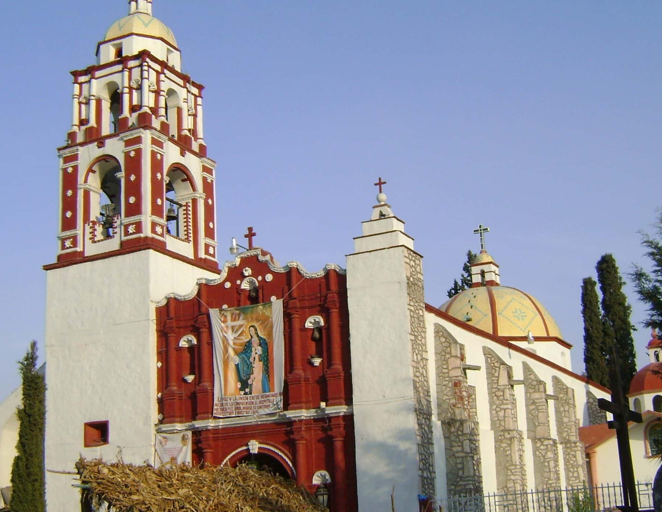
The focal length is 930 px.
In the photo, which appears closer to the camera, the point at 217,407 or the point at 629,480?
the point at 629,480

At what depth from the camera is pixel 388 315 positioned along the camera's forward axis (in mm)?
24837

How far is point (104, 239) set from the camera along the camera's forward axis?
29.7m

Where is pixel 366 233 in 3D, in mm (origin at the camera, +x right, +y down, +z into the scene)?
(975, -617, 25719)

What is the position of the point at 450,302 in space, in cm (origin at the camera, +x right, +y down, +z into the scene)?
(566, 221, 4364)

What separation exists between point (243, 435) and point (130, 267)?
253 inches

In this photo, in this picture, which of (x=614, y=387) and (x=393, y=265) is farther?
(x=393, y=265)

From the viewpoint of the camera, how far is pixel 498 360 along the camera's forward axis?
30.8 m

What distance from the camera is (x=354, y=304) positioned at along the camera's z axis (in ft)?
83.1

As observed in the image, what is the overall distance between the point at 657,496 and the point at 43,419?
550 inches

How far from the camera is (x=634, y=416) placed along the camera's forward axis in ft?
54.0

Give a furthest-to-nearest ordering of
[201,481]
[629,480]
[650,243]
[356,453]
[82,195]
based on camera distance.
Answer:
[82,195] → [356,453] → [650,243] → [629,480] → [201,481]

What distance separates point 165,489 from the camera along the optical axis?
11.1m

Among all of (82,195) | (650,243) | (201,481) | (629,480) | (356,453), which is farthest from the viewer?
(82,195)

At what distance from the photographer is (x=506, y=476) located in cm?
2993

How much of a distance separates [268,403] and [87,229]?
8.81 m

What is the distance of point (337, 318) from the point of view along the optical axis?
25.6 metres

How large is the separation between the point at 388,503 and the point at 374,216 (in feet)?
25.5

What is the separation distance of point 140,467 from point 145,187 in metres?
18.7

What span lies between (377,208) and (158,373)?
8.27 m

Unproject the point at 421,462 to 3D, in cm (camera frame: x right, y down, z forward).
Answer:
(232, 529, 2363)

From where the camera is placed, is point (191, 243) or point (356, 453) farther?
point (191, 243)

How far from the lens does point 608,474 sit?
39524 millimetres
